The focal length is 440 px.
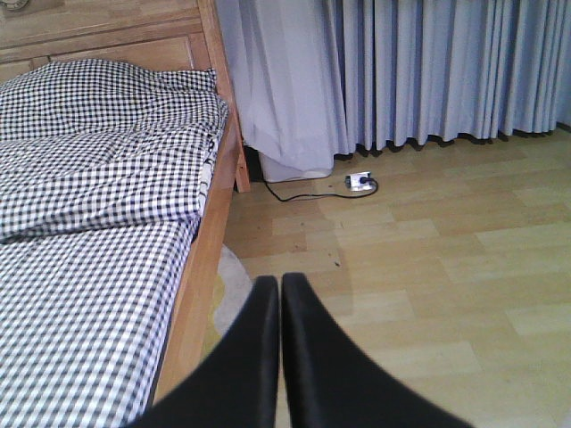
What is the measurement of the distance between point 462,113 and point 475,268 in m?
0.994

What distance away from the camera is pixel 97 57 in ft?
5.866

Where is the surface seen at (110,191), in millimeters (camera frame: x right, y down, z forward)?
(-388, -10, 1044)

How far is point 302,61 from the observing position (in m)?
1.893

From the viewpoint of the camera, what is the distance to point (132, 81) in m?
1.693

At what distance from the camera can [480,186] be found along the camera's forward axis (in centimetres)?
187.2

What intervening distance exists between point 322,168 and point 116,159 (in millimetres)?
1113

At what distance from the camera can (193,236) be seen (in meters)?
1.085

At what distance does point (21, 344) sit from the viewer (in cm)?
75.2

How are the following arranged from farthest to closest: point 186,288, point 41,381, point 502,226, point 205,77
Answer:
1. point 205,77
2. point 502,226
3. point 186,288
4. point 41,381

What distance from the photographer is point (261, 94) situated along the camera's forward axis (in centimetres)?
194.2

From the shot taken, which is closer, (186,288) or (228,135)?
(186,288)

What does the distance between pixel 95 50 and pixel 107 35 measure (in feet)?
0.266

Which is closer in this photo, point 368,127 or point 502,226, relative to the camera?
point 502,226

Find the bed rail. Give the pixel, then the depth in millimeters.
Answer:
(203, 267), 1113 millimeters

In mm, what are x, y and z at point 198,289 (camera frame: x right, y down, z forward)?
(-181, 222, 1045)

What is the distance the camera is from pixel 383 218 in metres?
1.765

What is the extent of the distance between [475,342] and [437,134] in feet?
4.216
